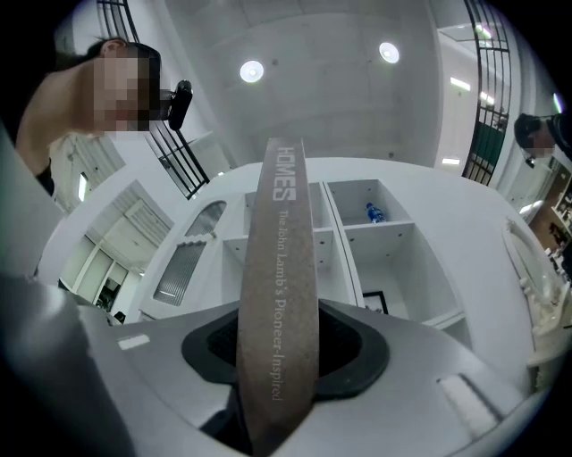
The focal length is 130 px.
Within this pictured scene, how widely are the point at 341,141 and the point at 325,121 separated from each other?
2.101 feet

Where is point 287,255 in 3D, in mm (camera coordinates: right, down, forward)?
(1, 18, 90)

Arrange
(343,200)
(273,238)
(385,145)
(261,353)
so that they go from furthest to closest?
(385,145) → (343,200) → (273,238) → (261,353)

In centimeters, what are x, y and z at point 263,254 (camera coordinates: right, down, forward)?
(-1.5, 1.7, 9.1)

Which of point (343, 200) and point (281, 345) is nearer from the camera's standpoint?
point (281, 345)

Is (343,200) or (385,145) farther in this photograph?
(385,145)

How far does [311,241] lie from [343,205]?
0.656 m

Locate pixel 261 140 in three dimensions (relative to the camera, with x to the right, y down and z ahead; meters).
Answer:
(-0.612, -2.246, 3.008)

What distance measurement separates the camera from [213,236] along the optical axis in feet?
1.565

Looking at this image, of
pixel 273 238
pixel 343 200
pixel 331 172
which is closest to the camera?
pixel 273 238

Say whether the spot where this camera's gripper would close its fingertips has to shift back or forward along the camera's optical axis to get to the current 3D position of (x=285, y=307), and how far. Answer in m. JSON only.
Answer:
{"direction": "back", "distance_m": 0.031}

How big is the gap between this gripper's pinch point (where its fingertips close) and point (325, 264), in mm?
484

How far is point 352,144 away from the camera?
115.39 inches

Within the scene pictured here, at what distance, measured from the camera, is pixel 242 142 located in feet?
9.825

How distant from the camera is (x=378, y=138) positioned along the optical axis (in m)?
2.721

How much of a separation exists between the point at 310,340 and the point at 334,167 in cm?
156.9

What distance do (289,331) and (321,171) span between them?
4.849ft

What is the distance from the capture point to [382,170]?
43.13 inches

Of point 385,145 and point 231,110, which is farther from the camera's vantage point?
point 385,145

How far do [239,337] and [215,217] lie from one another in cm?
60.3

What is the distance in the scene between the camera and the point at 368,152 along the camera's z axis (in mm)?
3016

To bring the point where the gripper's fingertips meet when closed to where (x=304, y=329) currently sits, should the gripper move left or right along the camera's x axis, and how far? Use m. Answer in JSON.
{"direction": "right", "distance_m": 0.018}

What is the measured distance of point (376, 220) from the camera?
52.7 cm

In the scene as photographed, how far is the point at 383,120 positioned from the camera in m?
2.359

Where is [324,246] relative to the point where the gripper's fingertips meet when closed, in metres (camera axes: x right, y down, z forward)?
(0.145, 0.008, 0.359)

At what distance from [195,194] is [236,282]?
7.747ft

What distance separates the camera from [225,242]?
0.476 m
